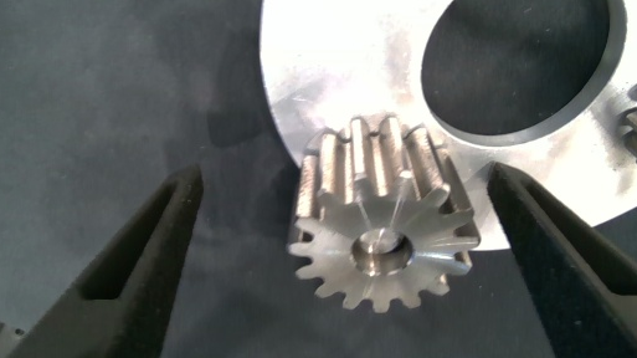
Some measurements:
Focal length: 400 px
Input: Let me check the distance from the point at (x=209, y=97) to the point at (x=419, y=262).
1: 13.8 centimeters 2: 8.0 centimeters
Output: 2
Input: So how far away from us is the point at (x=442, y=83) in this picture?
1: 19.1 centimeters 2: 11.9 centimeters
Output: 2
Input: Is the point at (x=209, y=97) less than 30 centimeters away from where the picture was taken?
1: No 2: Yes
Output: 2
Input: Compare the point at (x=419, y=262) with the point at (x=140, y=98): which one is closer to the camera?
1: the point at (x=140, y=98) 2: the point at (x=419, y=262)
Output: 2
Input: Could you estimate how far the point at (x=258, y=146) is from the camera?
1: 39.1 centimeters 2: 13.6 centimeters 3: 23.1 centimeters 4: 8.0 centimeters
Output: 2
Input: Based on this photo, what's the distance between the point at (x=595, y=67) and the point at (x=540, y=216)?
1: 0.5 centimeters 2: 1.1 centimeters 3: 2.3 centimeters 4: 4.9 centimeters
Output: 4
